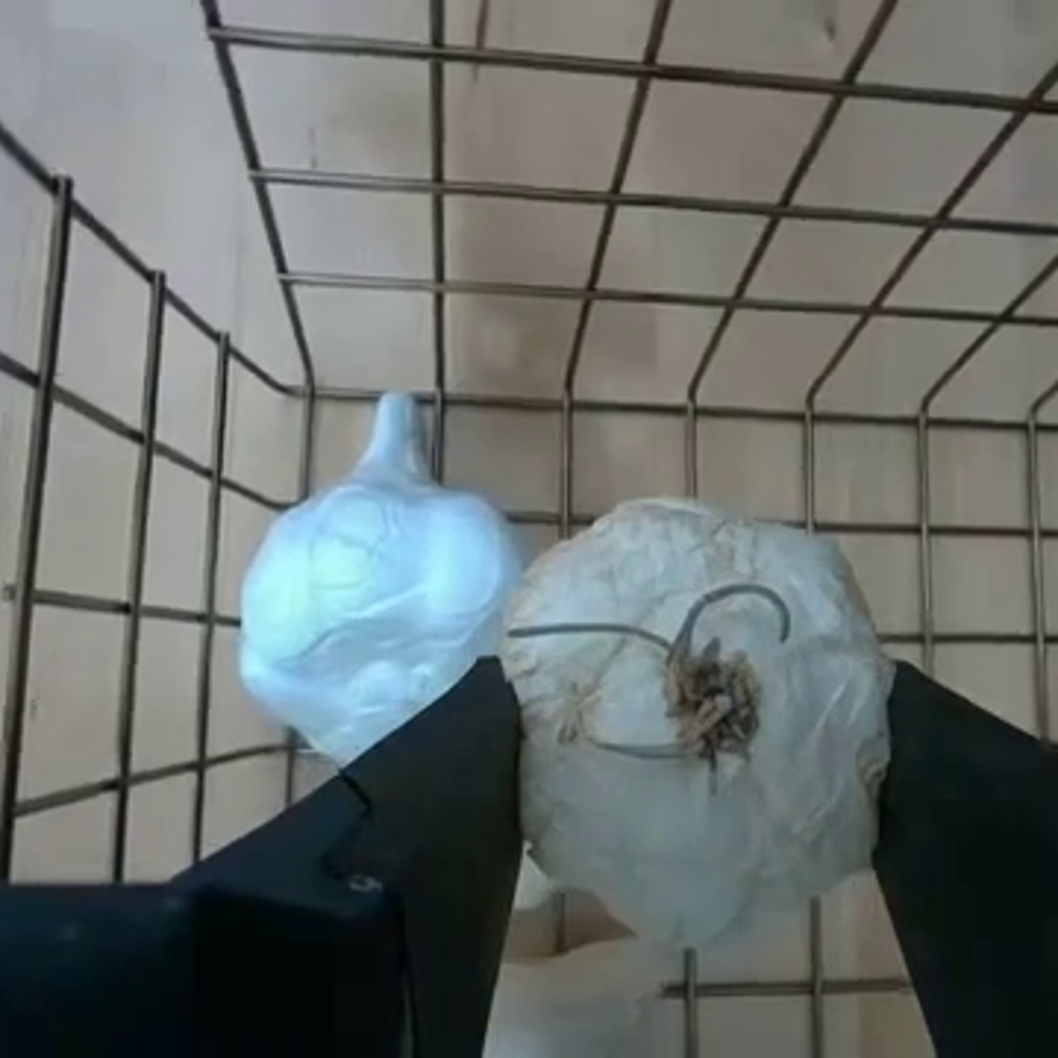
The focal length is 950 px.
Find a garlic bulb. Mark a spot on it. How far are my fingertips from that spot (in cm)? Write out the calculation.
Where the fingertips would meet: at (666, 704), depth ≈ 11.0 cm
Garlic bulb: at (697, 665), depth ≈ 8.9 cm
Forward = object depth - fingertip depth = 8.9 - 11.0 = -2.1 cm
Right of the fingertips ≈ 0.1 cm
Down from the fingertips ≈ -0.7 cm
Total distance = √(forward² + right² + down²) = √((-2.1)² + 0.1² + (-0.7)²) = 2.2 cm
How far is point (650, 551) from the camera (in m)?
0.10
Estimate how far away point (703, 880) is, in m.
0.09
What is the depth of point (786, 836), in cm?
8.8
